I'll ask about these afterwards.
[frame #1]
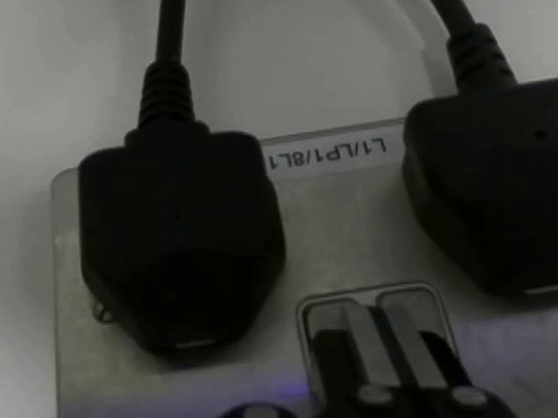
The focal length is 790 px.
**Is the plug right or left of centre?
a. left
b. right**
a.

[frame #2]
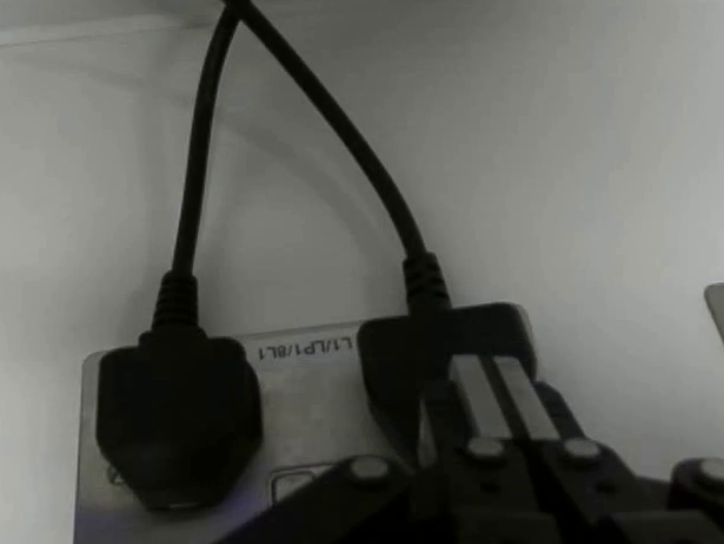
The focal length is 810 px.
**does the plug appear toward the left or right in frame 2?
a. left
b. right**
a.

